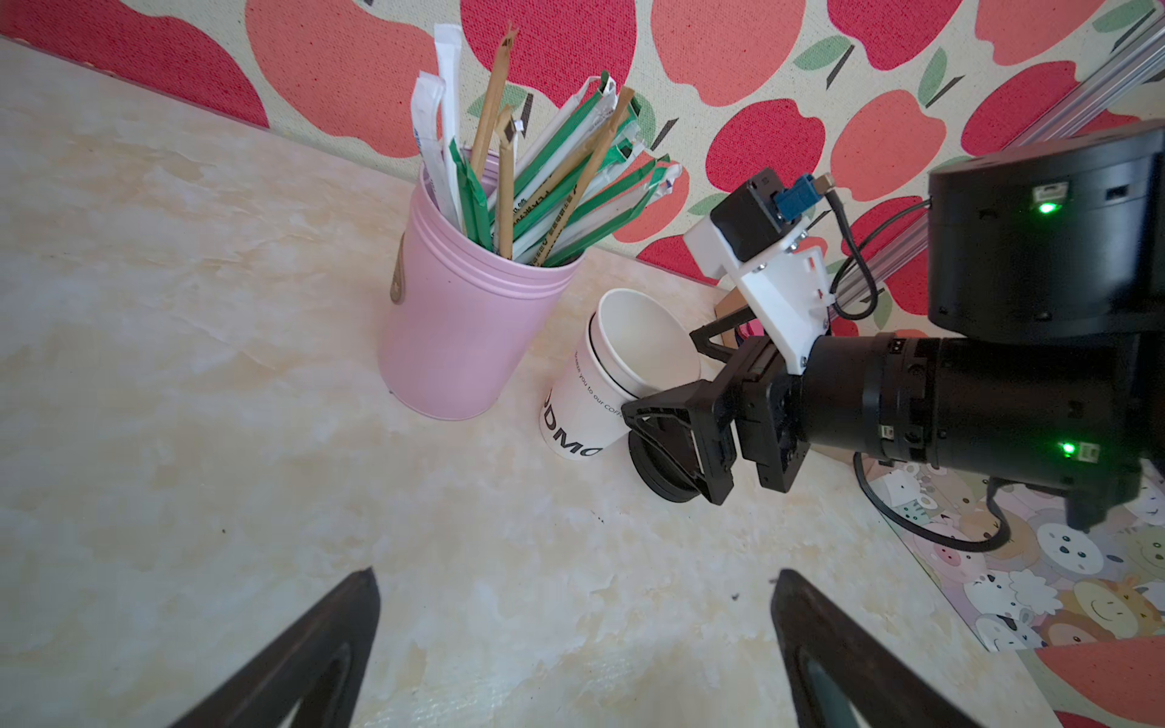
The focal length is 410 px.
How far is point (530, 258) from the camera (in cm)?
28.0
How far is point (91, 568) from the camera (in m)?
0.191
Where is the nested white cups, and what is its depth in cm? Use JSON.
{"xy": [599, 383], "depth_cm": 28.3}
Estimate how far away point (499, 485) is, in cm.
31.2
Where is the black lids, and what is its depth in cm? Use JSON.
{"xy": [656, 468], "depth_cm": 37.2}
